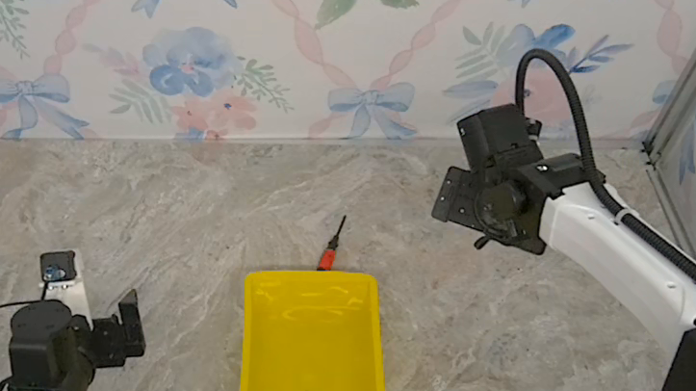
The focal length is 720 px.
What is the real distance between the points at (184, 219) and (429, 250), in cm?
38.2
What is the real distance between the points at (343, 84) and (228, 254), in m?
0.339
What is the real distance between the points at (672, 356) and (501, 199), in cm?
21.1
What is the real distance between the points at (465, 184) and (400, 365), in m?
0.272
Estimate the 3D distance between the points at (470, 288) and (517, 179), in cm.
40.3
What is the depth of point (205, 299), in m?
1.037
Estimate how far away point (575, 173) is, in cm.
66.1
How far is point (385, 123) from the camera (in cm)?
123.6
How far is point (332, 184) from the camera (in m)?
1.175
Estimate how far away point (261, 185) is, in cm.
117.4
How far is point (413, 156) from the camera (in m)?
1.215
